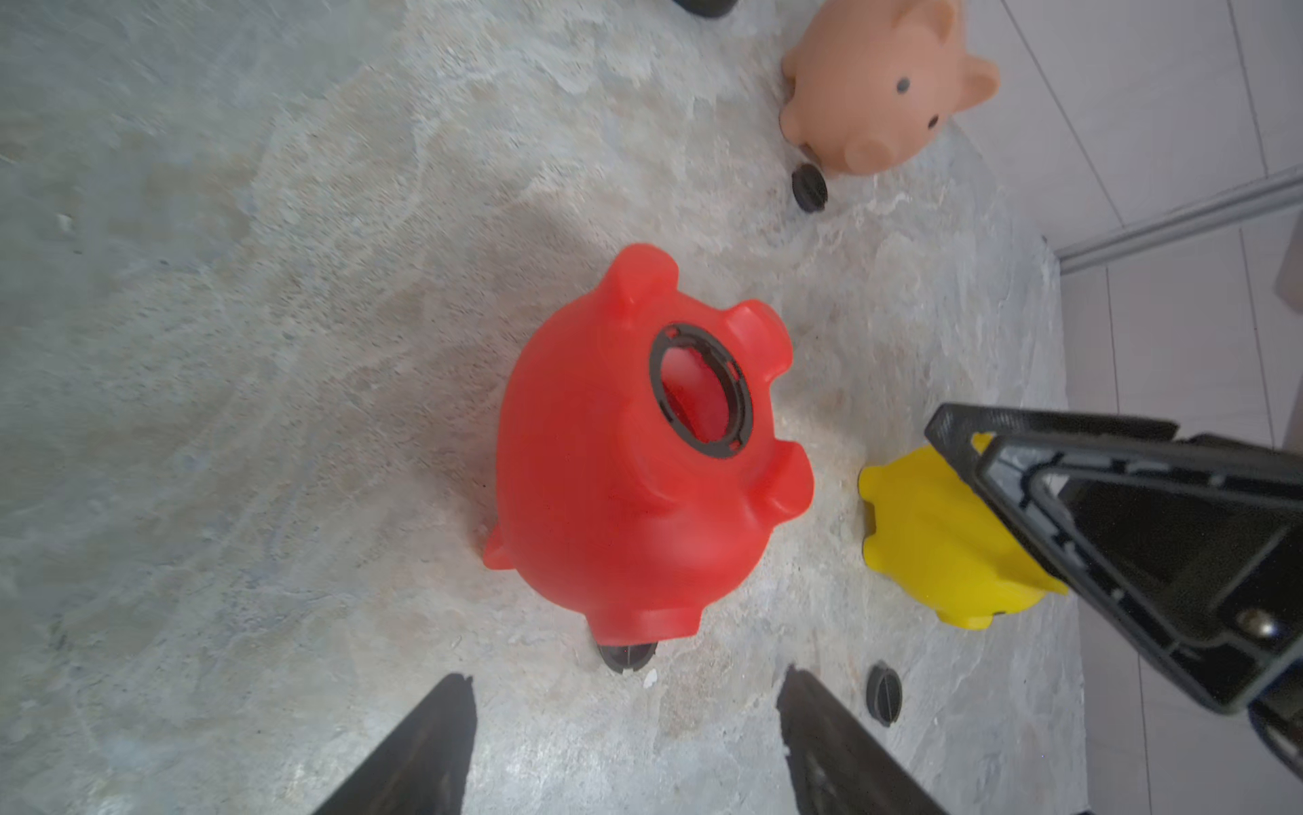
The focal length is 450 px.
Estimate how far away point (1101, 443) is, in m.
0.134
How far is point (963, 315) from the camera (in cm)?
46.7
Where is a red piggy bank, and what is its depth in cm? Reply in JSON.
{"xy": [619, 480], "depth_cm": 11.1}
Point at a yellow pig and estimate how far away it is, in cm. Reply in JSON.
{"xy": [938, 551], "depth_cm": 28.9}
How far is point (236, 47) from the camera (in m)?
0.158
